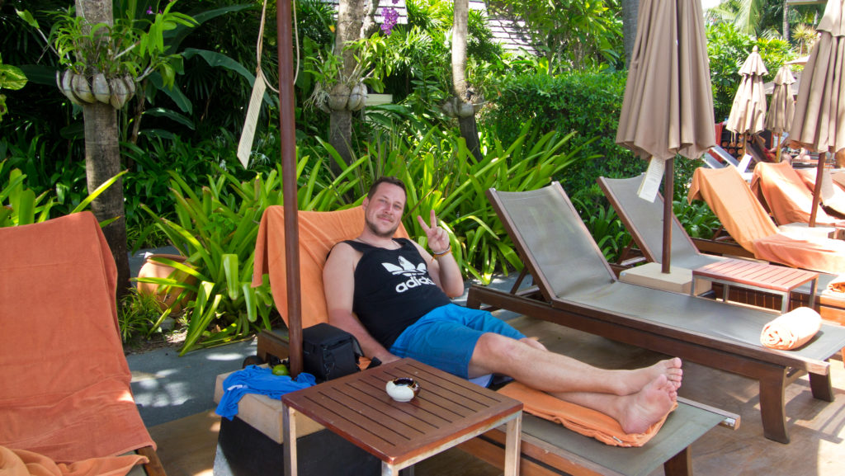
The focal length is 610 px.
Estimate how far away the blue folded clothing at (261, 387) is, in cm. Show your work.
Edges: (217, 414), (312, 375)
Physical size: about 35.9 cm
Size in pixels = sqrt((312 - 217)^2 + (414 - 375)^2) = 103 px
Depth = focal length * physical size / size in pixels = 610 * 35.9 / 103 = 212.6 cm
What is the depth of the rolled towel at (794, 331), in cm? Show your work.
Edges: (761, 345), (820, 316)
Physical size: about 29.7 cm
Size in pixels = sqrt((820 - 761)^2 + (345 - 316)^2) = 66 px
Depth = focal length * physical size / size in pixels = 610 * 29.7 / 66 = 274.5 cm
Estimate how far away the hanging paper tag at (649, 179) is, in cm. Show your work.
Edges: (660, 158), (644, 200)
Physical size: about 27.2 cm
Size in pixels = sqrt((660 - 644)^2 + (200 - 158)^2) = 45 px
Depth = focal length * physical size / size in pixels = 610 * 27.2 / 45 = 368.7 cm
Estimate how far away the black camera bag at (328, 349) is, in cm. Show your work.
Edges: (302, 356), (363, 356)
Physical size: about 21.6 cm
Size in pixels = 363 - 302 = 61 px
Depth = focal length * physical size / size in pixels = 610 * 21.6 / 61 = 216.0 cm
